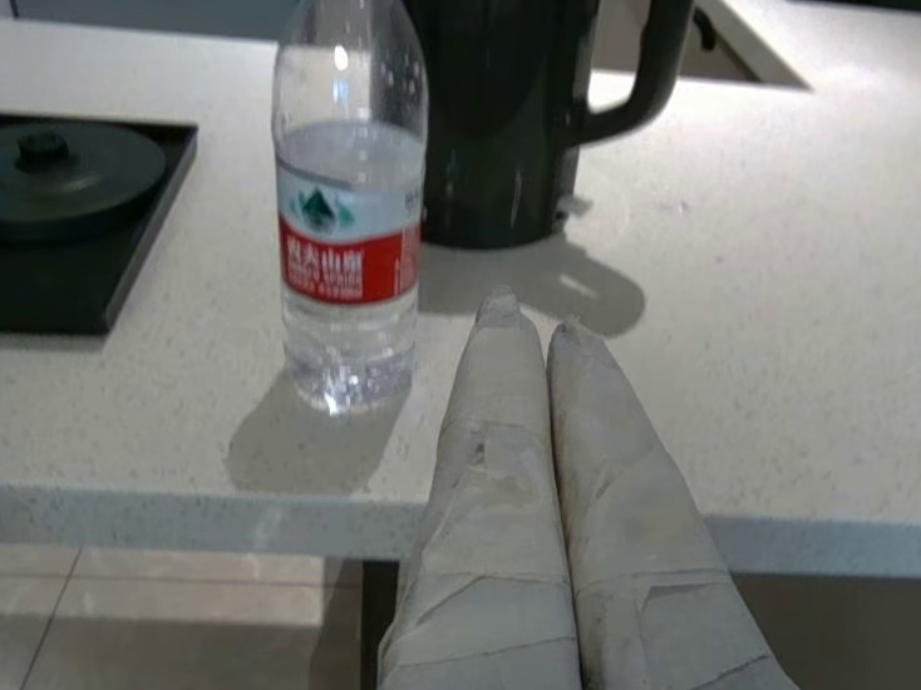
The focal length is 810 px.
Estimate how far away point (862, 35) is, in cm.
94.2
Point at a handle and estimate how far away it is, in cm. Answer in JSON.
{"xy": [601, 126], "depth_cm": 46.1}
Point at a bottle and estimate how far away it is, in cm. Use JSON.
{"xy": [350, 63], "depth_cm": 28.5}
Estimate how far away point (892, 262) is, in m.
0.544
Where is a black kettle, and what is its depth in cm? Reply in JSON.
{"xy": [501, 3], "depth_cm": 41.3}
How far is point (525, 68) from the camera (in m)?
0.432
